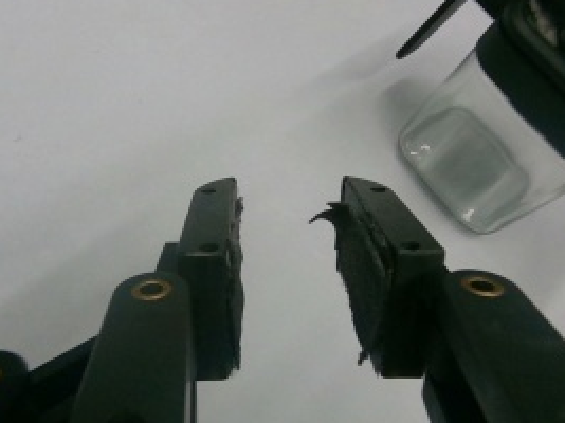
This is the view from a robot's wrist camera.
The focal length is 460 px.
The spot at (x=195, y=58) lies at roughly 24 centimetres from the camera.
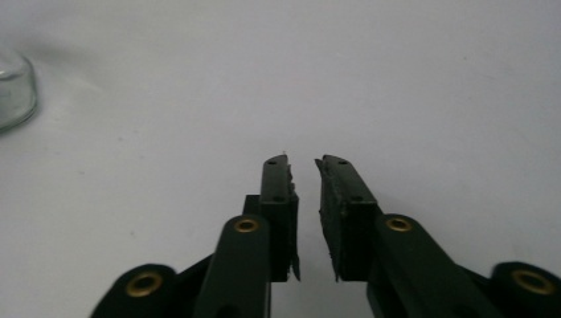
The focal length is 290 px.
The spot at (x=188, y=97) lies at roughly 19 centimetres from the camera.
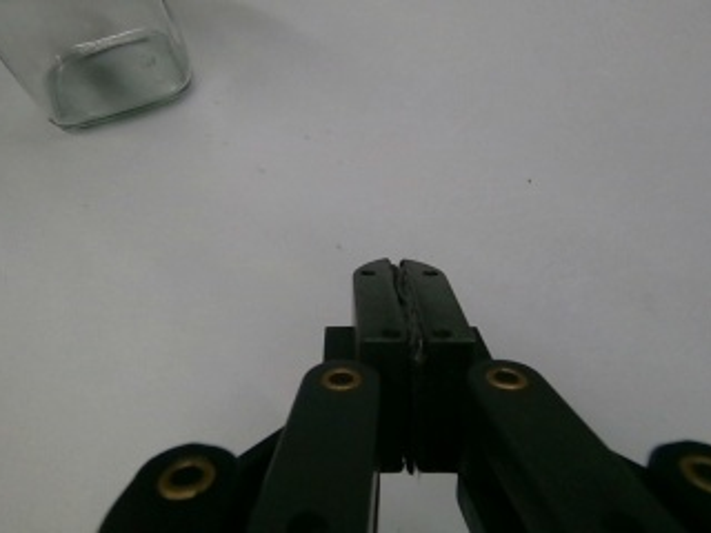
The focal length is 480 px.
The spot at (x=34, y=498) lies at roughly 15 centimetres from the camera.
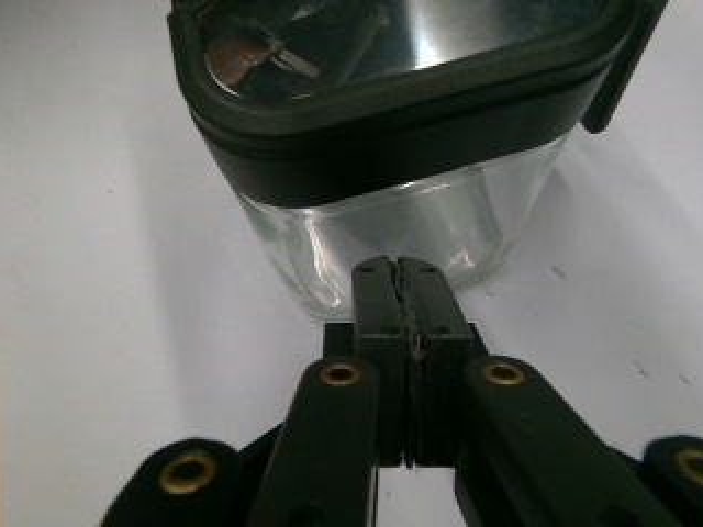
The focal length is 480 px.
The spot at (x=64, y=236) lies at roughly 16 centimetres from the camera.
